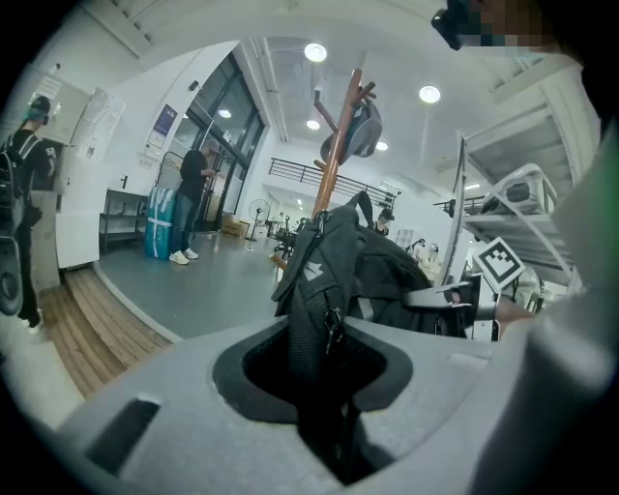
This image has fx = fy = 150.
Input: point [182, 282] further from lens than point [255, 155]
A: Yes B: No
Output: B: No
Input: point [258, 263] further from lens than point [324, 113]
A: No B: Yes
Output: B: Yes
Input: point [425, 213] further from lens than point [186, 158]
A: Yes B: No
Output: A: Yes
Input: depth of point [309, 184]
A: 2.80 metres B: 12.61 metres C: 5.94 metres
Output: C: 5.94 metres
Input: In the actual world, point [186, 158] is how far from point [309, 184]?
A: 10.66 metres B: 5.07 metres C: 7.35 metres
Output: B: 5.07 metres
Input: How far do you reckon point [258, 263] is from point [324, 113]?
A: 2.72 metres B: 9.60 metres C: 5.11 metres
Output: A: 2.72 metres
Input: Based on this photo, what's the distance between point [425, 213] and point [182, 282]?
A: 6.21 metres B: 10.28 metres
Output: A: 6.21 metres
